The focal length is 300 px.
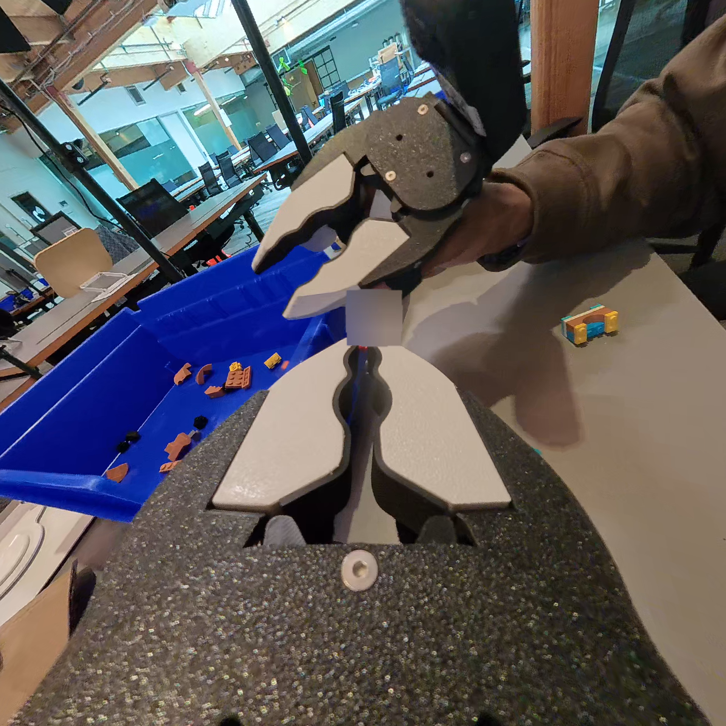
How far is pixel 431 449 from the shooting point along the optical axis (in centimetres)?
7.5

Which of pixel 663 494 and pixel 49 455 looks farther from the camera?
pixel 49 455

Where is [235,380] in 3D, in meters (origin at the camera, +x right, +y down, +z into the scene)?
(-0.133, 0.018, 0.316)

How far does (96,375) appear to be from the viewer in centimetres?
33.1

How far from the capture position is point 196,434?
284mm

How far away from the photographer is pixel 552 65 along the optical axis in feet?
3.68

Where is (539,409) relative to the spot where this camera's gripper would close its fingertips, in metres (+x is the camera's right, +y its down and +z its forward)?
(0.132, 0.044, 0.083)

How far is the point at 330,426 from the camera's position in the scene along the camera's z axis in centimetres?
8.2

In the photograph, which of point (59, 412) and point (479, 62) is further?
point (59, 412)

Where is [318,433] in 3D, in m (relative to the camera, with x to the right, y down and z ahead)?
(-0.012, 0.018, 0.080)

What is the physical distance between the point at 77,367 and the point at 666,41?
1645 mm

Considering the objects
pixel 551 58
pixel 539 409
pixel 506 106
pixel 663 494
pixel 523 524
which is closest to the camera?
pixel 523 524

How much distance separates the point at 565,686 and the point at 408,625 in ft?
0.07

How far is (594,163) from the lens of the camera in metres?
0.25

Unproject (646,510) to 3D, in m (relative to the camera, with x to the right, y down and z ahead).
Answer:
(0.155, 0.081, 0.166)

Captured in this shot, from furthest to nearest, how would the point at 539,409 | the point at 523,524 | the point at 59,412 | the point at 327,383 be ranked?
the point at 59,412 > the point at 539,409 > the point at 327,383 > the point at 523,524

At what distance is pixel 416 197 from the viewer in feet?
0.57

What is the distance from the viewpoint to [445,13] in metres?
0.10

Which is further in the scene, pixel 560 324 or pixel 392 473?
pixel 560 324

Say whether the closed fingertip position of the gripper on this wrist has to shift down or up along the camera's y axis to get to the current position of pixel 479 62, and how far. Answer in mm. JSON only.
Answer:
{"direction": "up", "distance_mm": 105}

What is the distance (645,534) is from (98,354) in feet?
1.61

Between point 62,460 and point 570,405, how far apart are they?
453mm

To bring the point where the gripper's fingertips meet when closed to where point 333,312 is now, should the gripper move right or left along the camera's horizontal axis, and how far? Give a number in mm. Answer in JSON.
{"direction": "left", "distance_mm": 23}

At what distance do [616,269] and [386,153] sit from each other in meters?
0.26

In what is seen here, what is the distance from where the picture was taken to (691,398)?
0.20 meters

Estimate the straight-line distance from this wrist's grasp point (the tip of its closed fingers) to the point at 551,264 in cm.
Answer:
30.0

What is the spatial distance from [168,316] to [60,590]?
262 mm
